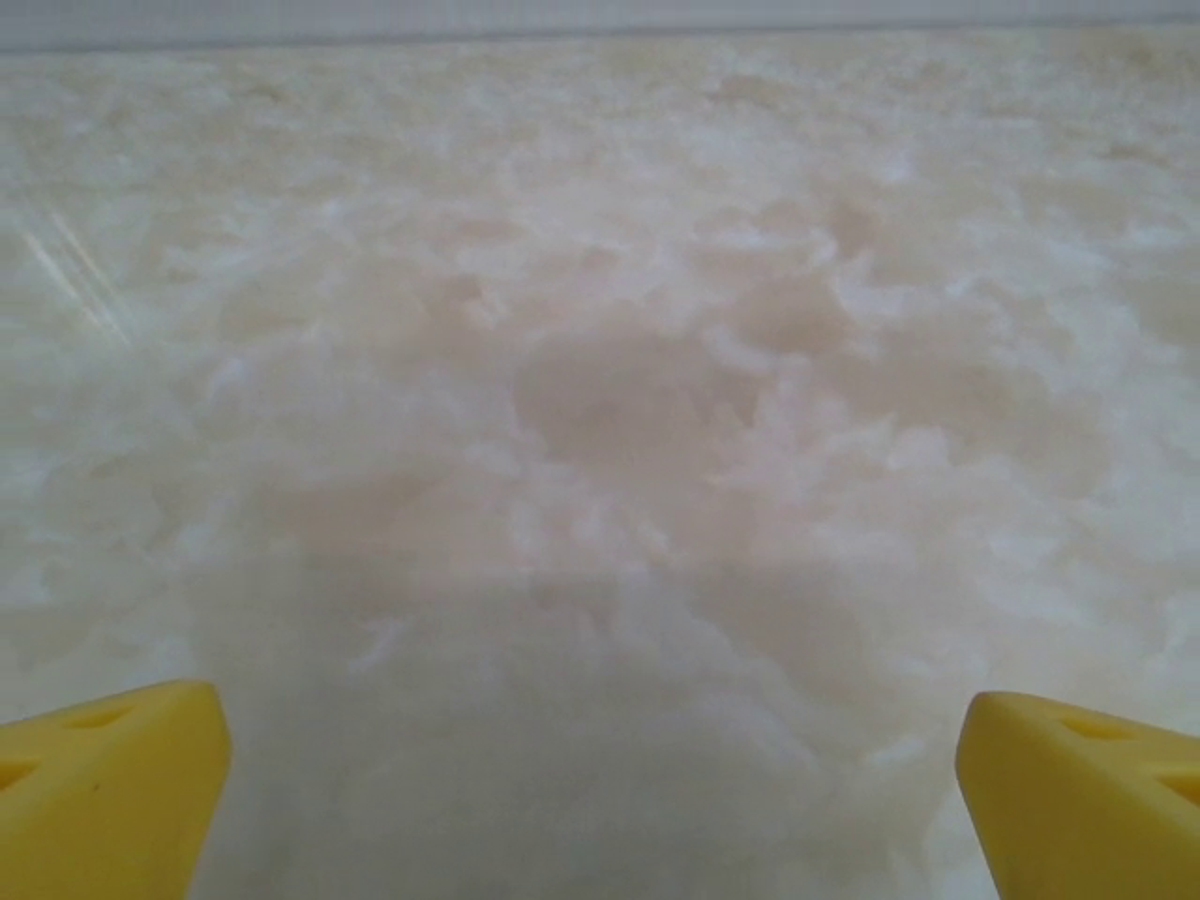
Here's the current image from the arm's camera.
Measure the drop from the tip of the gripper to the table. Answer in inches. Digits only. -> 2.8
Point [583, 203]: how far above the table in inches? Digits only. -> 0.0
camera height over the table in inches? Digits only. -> 6.5
